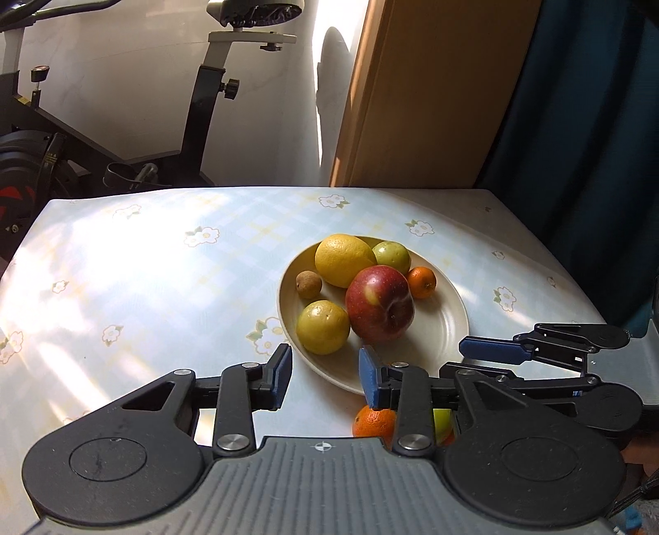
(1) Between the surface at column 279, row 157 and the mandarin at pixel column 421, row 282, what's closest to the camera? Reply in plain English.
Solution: The nearer to the camera, of the surface at column 279, row 157 and the mandarin at pixel column 421, row 282, is the mandarin at pixel column 421, row 282.
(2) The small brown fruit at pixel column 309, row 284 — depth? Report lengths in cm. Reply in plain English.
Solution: Relative to the camera, the small brown fruit at pixel column 309, row 284 sits at a depth of 29.8 cm.
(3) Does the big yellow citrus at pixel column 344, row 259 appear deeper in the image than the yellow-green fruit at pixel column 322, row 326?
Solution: yes
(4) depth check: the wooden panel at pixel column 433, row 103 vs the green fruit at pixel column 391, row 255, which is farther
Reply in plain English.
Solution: Of the two, the wooden panel at pixel column 433, row 103 and the green fruit at pixel column 391, row 255, the farther is the wooden panel.
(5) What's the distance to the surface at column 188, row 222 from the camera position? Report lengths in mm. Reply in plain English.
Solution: The surface at column 188, row 222 has a depth from the camera of 372 mm.
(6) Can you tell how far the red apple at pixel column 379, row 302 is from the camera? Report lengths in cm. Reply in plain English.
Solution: The distance from the camera to the red apple at pixel column 379, row 302 is 24.8 cm.
